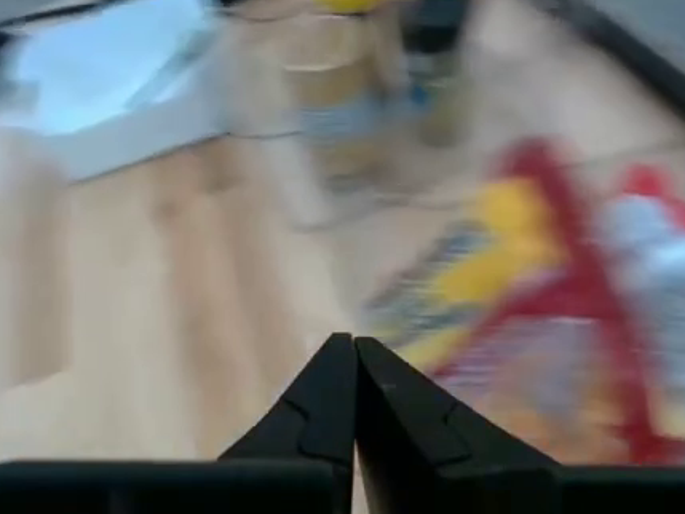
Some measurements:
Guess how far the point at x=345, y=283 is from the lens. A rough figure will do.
37 cm
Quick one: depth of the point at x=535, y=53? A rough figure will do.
47 cm
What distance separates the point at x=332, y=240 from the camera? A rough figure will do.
39 cm
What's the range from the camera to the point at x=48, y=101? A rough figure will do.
50 cm
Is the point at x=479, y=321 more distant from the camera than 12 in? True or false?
false
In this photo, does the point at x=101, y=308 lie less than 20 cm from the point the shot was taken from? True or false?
false
